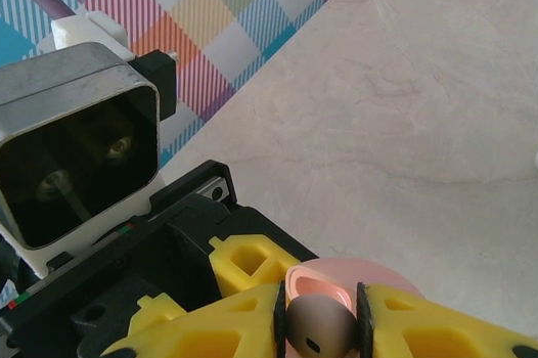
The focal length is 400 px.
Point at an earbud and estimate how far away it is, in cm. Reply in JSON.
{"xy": [321, 326], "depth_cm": 8.8}
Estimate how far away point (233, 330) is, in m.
0.07
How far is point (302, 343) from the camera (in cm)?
9.0
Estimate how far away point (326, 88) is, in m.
0.60
